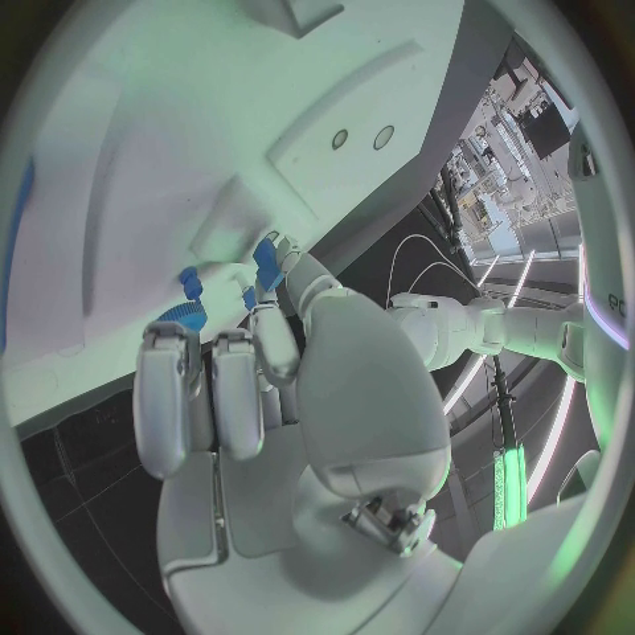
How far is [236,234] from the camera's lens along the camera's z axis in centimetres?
11.3

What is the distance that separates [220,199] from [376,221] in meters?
0.341

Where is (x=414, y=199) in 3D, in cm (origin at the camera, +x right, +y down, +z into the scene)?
(28.3, -25.9, 39.9)

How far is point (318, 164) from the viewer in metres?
0.103

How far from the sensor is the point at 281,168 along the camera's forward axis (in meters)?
0.089

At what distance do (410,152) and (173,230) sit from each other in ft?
0.815

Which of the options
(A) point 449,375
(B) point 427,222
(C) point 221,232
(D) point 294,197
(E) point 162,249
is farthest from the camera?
(A) point 449,375

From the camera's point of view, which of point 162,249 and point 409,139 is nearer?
point 162,249

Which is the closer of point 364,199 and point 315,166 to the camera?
point 315,166

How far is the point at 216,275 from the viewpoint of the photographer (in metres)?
0.144

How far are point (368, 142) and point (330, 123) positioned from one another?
0.050 meters

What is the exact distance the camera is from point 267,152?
0.262ft

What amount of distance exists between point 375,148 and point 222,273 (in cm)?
16.0

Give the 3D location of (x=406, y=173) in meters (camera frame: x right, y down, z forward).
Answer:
(0.149, -0.179, 0.220)

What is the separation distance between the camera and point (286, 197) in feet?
0.395

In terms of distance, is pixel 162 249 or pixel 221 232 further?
pixel 221 232

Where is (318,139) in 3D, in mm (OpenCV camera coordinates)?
(4, -82, 84)

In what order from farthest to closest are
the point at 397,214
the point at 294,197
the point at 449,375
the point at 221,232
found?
the point at 449,375
the point at 397,214
the point at 294,197
the point at 221,232

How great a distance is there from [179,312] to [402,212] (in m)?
0.549

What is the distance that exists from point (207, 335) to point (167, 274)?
0.535 feet

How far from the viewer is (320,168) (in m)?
0.108

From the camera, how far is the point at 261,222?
122 millimetres

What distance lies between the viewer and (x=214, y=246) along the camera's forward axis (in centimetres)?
10.6
